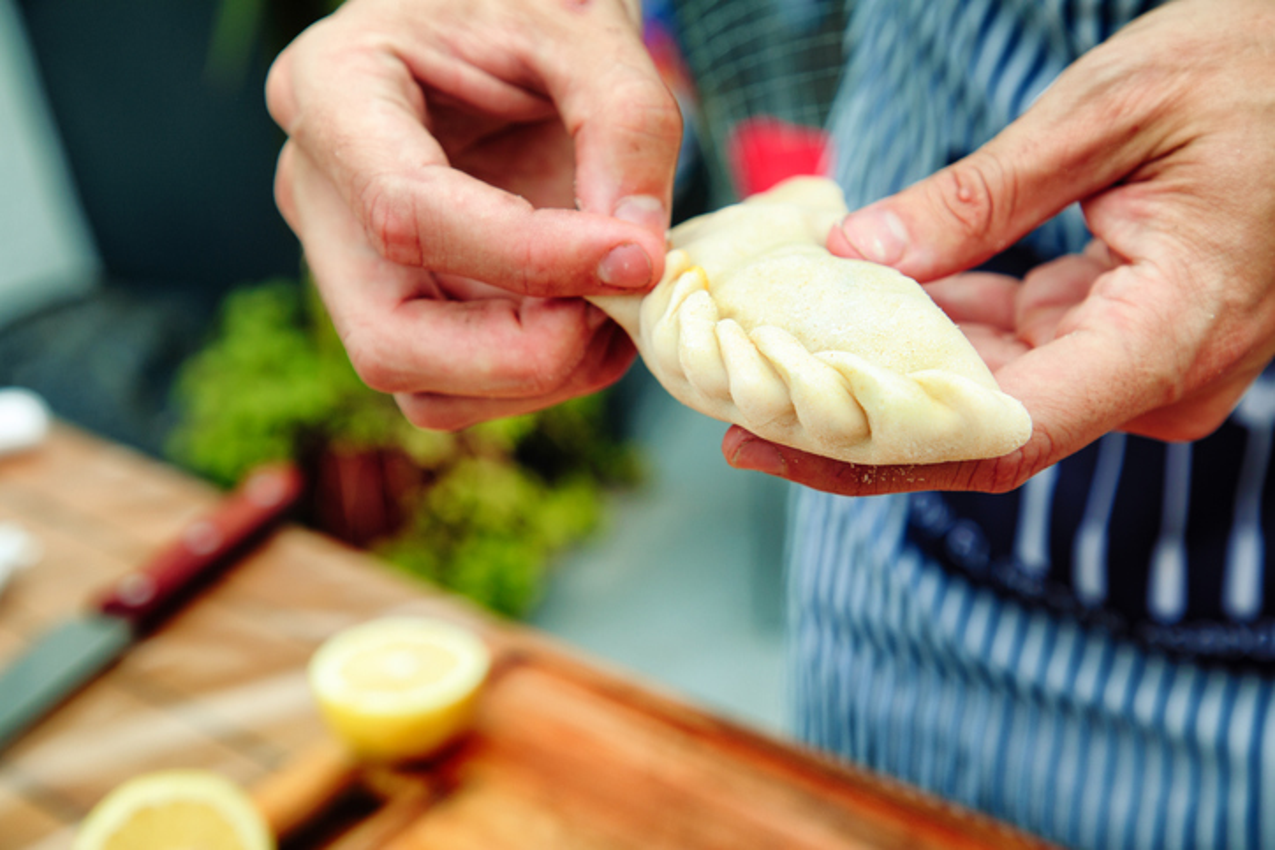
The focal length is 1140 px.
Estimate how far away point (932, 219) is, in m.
0.261
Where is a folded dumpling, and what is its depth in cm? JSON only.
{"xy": [814, 340], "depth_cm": 25.4}
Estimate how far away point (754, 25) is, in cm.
52.3
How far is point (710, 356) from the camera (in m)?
0.248
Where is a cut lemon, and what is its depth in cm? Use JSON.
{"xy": [398, 685], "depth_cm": 39.2}
